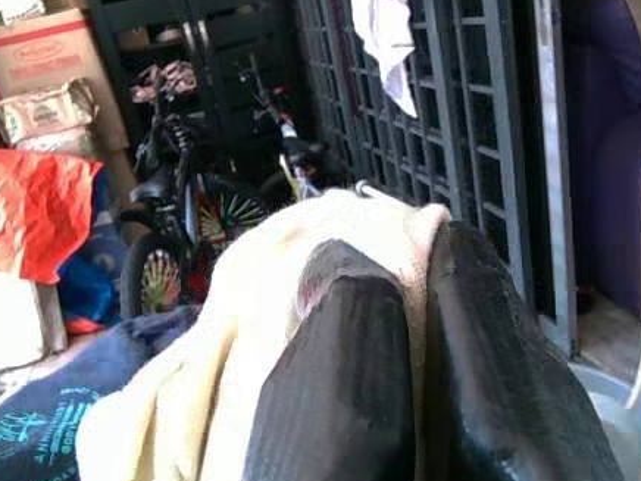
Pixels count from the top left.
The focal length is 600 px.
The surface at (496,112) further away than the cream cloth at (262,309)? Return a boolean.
true

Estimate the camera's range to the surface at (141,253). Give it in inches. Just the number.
62.7

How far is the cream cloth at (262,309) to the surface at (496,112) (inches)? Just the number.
44.1

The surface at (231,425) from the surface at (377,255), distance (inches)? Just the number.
1.5

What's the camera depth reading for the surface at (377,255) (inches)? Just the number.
3.5

